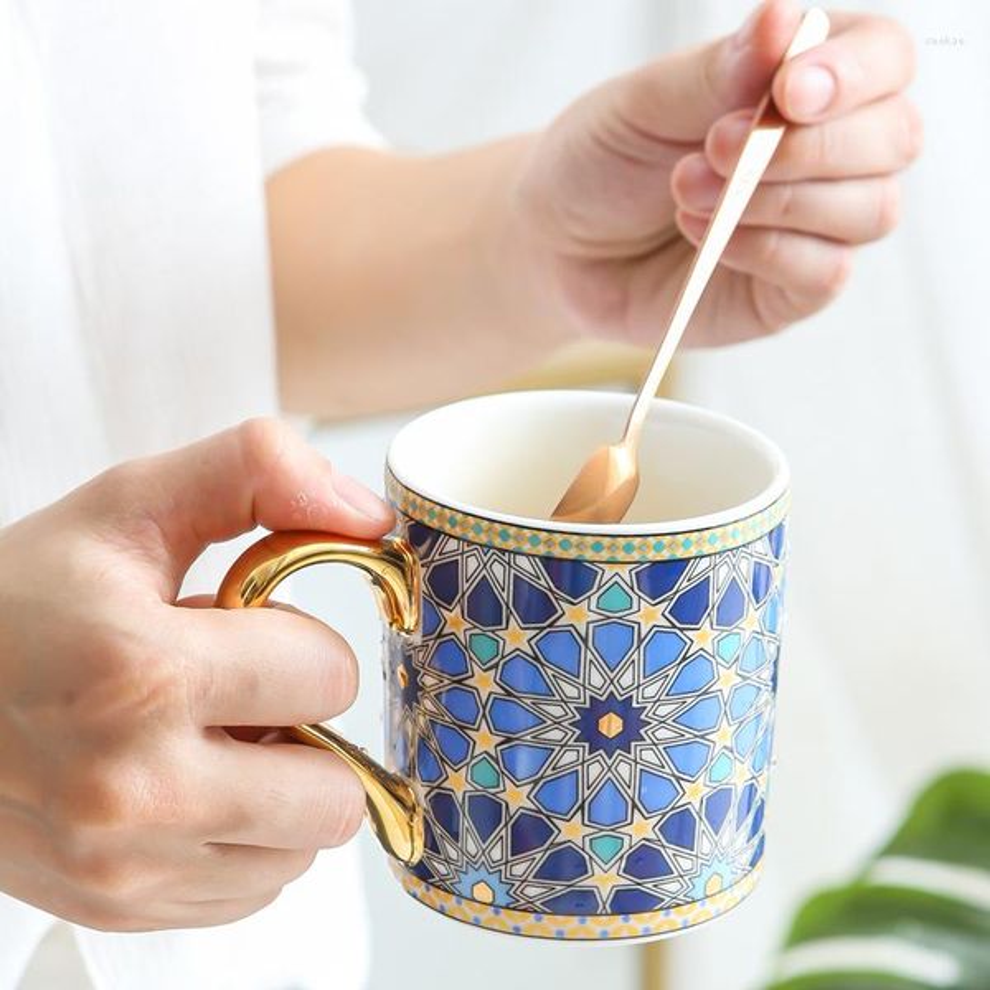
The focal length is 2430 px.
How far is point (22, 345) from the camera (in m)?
0.639
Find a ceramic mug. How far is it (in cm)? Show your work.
Pixel: (566, 664)
Edge pixels: (546, 391), (586, 936)
Span in pixels = √((586 − 546)² + (936 − 391)²) = 546 px
Actual span ≈ 11.1 cm
Distance = focal length × actual span / span in pixels = 2430 × 11.1 / 546 = 49.4 cm
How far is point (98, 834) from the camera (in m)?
0.480
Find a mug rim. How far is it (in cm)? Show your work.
Pixel: (617, 532)
Edge pixels: (386, 472), (789, 479)
Span in pixels = √((789 − 386)² + (479 − 472)²) = 403 px
Actual span ≈ 8.1 cm
Distance = focal length × actual span / span in pixels = 2430 × 8.1 / 403 = 48.8 cm
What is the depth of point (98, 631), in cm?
47.0
